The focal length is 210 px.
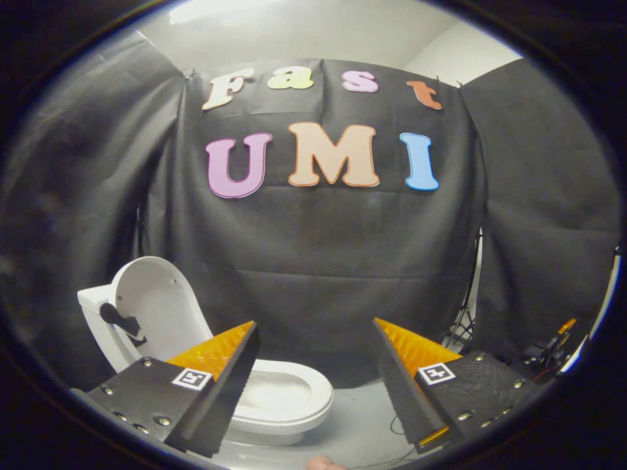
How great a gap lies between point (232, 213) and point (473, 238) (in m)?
1.06

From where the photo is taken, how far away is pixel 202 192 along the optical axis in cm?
82.2

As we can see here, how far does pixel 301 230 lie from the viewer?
793 millimetres

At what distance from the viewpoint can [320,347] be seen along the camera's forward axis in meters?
0.78

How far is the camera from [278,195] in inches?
31.58

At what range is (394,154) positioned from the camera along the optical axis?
2.555ft

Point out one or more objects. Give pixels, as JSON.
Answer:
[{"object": "tank", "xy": [90, 307]}]

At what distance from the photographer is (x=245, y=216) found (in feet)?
2.65

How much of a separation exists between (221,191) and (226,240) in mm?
235

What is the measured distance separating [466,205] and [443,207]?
14.6cm

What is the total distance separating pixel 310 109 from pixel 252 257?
769mm

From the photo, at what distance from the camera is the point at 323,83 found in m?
0.80

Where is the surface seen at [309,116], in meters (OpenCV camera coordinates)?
(-0.019, -0.592, 0.800)

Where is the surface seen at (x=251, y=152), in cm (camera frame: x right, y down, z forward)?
(-26.1, -39.9, 81.4)

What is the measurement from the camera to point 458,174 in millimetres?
735
